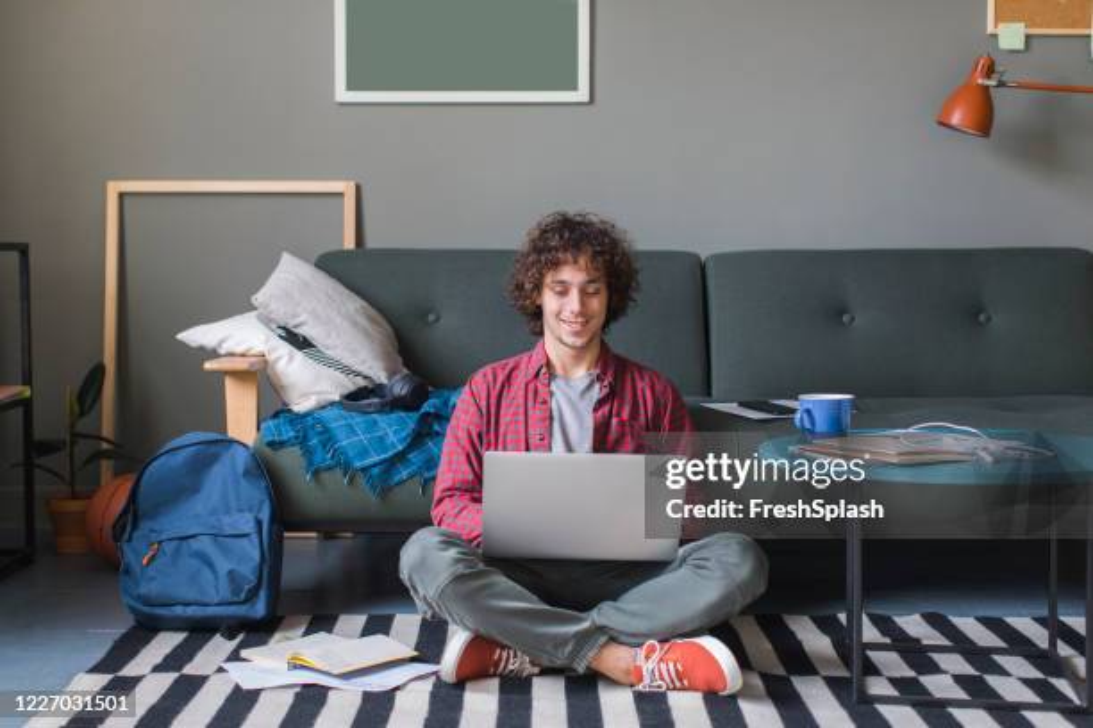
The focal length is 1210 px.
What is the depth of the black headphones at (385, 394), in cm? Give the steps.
Edges: (347, 410), (424, 382)
Real size ≈ 18.8 cm
Size in pixels = √((424 − 347)² + (410 − 382)²) = 82 px
Distance from the camera = focal length × real size ÷ size in pixels = 1210 × 18.8 ÷ 82 = 277.4 cm
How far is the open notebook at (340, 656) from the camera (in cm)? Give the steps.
Edges: (242, 650), (414, 657)
Real size ≈ 31.1 cm
Size in pixels = √((414 − 242)² + (657 − 650)²) = 172 px
Distance from the camera = focal length × real size ÷ size in pixels = 1210 × 31.1 ÷ 172 = 218.8 cm
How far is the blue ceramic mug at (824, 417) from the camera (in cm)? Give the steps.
Edges: (795, 414), (853, 414)
Real size ≈ 10.0 cm
Size in pixels = 853 − 795 = 58 px
Distance from the camera = focal length × real size ÷ size in pixels = 1210 × 10.0 ÷ 58 = 208.6 cm
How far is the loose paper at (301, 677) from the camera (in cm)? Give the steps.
Edges: (226, 671), (436, 673)
Real size ≈ 36.4 cm
Size in pixels = √((436 − 226)² + (673 − 671)²) = 210 px
Distance from the camera = focal length × real size ÷ size in pixels = 1210 × 36.4 ÷ 210 = 209.7 cm
